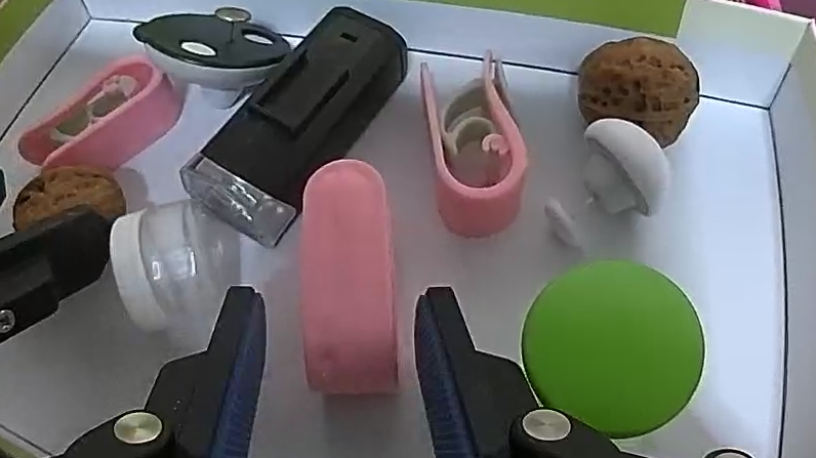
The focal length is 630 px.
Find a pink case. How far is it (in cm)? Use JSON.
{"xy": [347, 254], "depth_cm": 12.2}
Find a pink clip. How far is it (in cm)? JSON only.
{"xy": [478, 148], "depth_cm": 14.5}
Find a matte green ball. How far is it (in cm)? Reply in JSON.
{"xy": [608, 337], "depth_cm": 9.7}
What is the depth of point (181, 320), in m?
0.134
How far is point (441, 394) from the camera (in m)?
0.091
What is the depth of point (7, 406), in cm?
13.5
